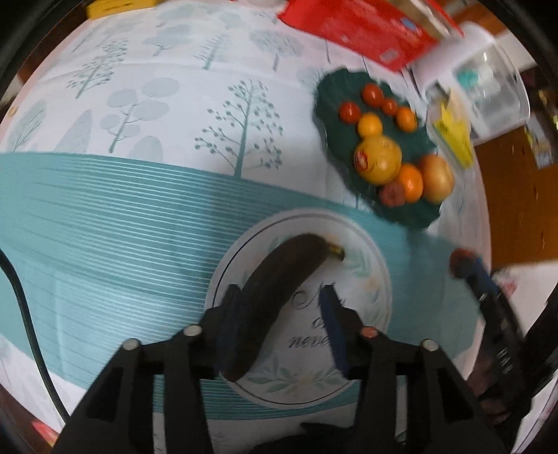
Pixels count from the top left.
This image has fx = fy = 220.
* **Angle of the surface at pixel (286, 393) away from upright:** 90°
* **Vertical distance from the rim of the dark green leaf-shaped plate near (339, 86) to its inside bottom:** 2.0 cm
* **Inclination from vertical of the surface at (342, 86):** 62°
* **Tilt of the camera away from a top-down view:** 21°
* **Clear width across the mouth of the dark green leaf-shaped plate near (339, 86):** 21.4 cm
